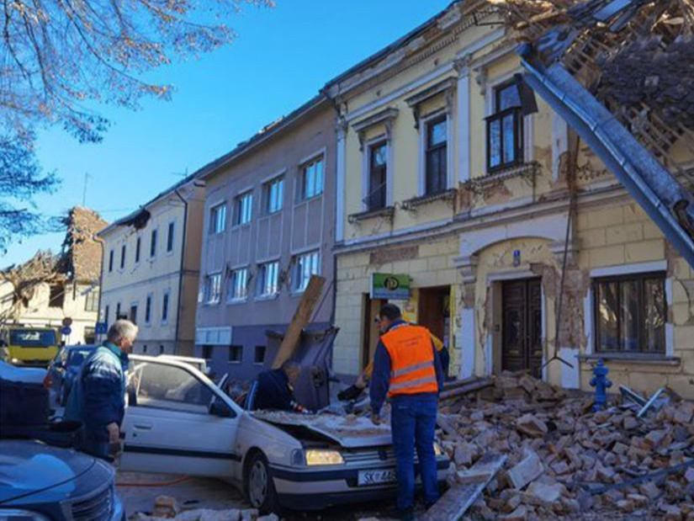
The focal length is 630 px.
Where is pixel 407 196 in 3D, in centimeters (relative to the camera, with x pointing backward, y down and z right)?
(-1489, -151, 143)

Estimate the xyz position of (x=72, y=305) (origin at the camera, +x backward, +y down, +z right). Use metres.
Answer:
(-53.16, 3.84, -23.17)

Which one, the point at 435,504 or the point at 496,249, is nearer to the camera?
the point at 435,504

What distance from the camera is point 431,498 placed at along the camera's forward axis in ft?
18.9

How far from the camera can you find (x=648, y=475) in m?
6.27

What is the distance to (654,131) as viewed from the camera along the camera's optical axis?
8.54m

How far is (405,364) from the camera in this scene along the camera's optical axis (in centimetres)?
593

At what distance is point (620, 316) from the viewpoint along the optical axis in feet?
33.3

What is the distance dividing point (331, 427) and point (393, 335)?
1.11m

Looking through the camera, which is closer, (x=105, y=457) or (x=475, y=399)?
(x=105, y=457)

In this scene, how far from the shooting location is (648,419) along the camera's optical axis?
8.01m

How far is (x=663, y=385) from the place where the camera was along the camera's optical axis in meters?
9.22

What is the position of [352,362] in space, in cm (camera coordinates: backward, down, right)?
(-1585, 256, 13)

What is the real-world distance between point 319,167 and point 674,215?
13.0 m

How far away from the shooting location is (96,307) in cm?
5381

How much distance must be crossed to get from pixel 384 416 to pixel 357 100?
10.9 m

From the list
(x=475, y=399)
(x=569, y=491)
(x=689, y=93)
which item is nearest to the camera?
(x=569, y=491)

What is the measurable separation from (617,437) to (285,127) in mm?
15584

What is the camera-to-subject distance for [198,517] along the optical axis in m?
5.31

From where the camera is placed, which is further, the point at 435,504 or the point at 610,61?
the point at 610,61

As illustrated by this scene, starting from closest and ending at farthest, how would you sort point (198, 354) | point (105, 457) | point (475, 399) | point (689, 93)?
1. point (105, 457)
2. point (689, 93)
3. point (475, 399)
4. point (198, 354)

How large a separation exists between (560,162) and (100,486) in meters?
9.48

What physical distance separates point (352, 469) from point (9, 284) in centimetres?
5482
